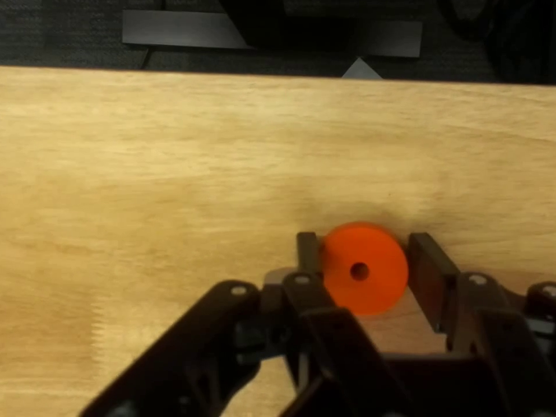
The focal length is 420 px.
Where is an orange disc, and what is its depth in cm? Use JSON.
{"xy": [377, 266], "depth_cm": 16.3}
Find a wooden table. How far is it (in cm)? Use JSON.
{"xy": [86, 145], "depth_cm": 17.8}
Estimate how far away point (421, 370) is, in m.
0.091
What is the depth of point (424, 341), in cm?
17.8
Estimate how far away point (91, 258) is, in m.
0.186
